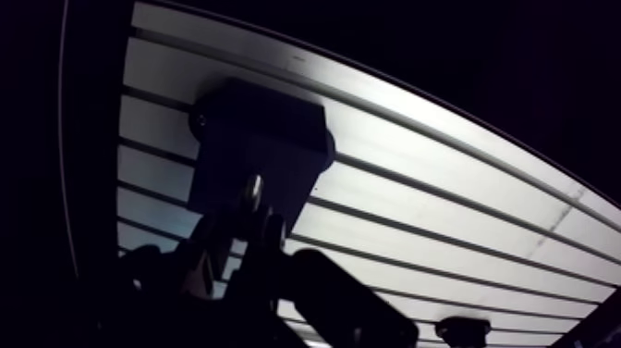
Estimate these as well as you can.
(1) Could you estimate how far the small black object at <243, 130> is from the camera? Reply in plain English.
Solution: It's about 199 millimeters away.
